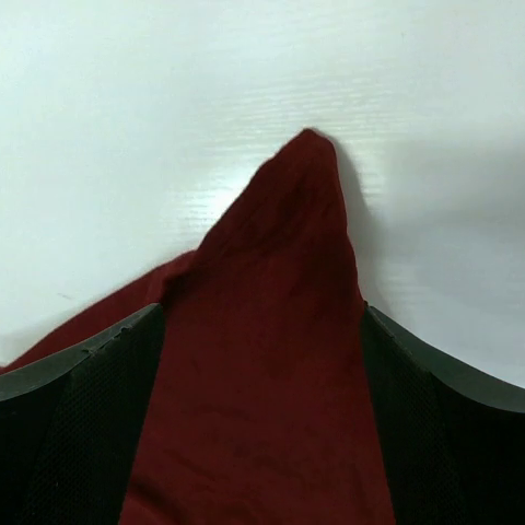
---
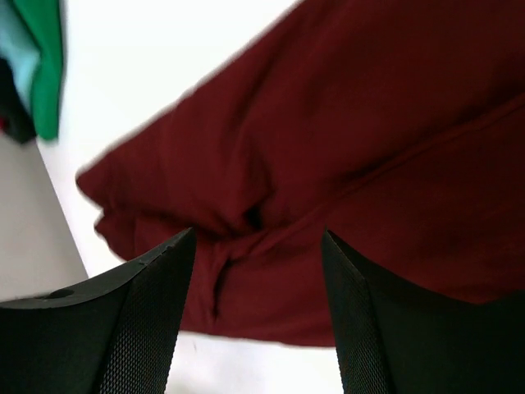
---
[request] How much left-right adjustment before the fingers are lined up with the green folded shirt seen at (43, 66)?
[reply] 10.0 inches left
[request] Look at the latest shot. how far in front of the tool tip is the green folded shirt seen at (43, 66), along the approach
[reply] 10.3 inches
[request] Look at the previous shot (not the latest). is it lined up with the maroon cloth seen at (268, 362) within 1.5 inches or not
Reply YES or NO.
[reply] NO
